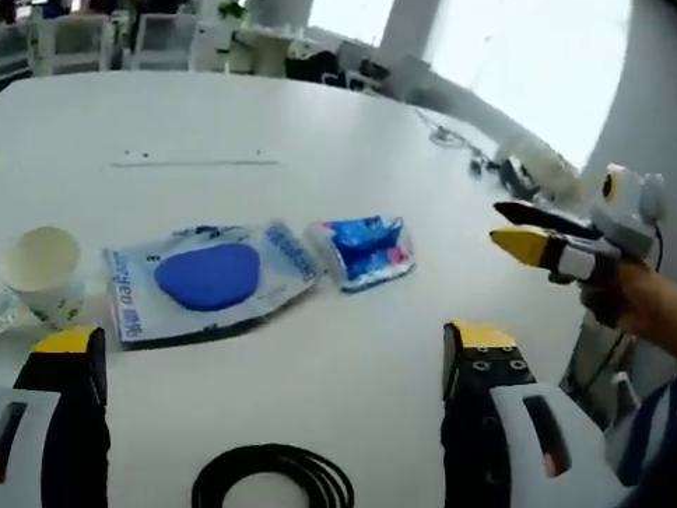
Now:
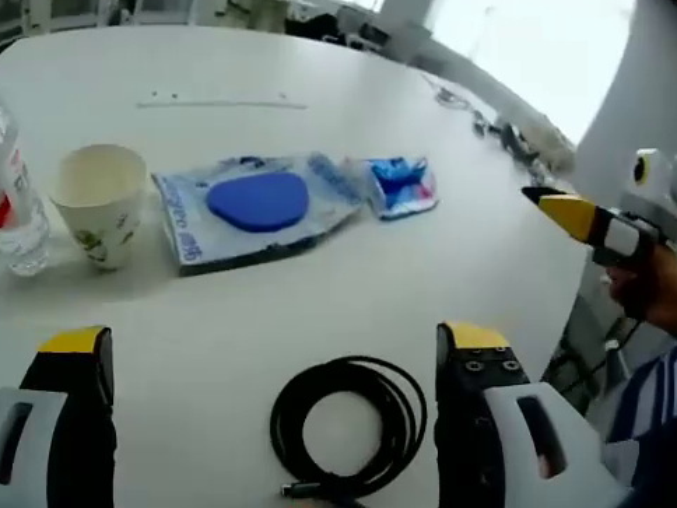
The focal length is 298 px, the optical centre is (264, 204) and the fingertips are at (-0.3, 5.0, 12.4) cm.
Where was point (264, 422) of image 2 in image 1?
[187, 493]
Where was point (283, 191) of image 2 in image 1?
[232, 266]
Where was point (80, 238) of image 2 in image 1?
[32, 311]
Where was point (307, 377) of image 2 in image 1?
[227, 458]
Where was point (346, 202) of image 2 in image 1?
[299, 277]
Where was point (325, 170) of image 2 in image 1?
[283, 240]
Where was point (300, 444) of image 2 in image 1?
out of view
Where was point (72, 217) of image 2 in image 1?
[19, 296]
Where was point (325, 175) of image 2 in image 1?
[282, 246]
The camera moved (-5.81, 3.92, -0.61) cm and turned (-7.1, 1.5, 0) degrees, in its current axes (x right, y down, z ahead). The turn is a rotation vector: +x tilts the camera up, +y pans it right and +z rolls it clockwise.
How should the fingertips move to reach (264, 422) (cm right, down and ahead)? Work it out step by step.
In image 1: (187, 493)
Lens distortion: too large to triangulate
Depth ≈ 15.8 cm
Right of the camera ≈ -0.1 cm
Down from the camera ≈ 14.4 cm
From the fingertips = (right, down, depth) - fingertips = (-0.1, 14.4, 15.8) - (-0.3, 5.0, 12.4) = (0.2, 9.4, 3.4) cm
Would closing now pinch that exact spot? no
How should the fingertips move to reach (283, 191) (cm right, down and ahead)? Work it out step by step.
In image 1: (232, 266)
Lens distortion: small
With the camera's turn undone = (232, 266) rotated by (7.1, -1.5, 0) degrees = (225, 228)
Disparity in x = 225 - 283 = -58 px
Pixels from centre = 225 - 264 = -39 px
Depth = (focal length × move right - pixels from centre × move ahead) / disparity = (298 × (-5.81) - (-39) × (-0.61)) / (-58) = (-1731.38 - 23.79) / (-58) = -1755.17 / (-58) = 30.3 cm
Right of the camera = (x - centre x) × depth / focal length = (283 - 264) × 30.3 / 298 = 1.9 cm
Down from the camera = (y - centre y) × depth / focal length = (191 - 204) × 30.3 / 298 = -1.3 cm
From the fingertips = (right, down, depth) - fingertips = (1.9, -1.3, 30.3) - (-0.3, 5.0, 12.4) = (2.2, -6.3, 17.9) cm
Would closing now pinch that exact spot? no
